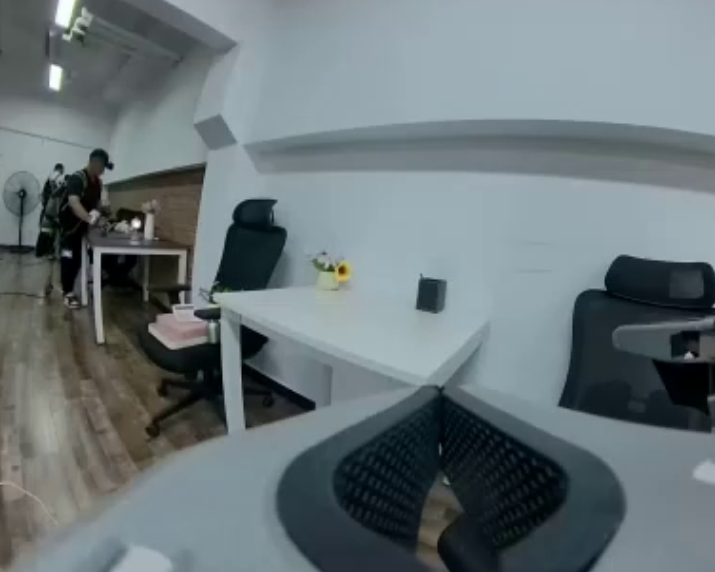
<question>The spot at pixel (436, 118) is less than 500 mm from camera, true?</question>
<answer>no</answer>
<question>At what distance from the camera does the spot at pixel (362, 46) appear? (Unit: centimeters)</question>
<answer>The distance from the camera to the spot at pixel (362, 46) is 112.0 cm.</answer>
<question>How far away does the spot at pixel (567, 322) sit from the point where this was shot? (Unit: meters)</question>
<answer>Measured from the camera, the spot at pixel (567, 322) is 0.845 m away.</answer>
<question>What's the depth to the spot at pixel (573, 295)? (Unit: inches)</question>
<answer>The estimated depth of the spot at pixel (573, 295) from the camera is 32.5 in.</answer>
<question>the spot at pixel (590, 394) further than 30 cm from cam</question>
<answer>yes</answer>
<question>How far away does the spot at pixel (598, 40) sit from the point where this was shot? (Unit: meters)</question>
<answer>The camera sees the spot at pixel (598, 40) at a depth of 0.536 m.</answer>
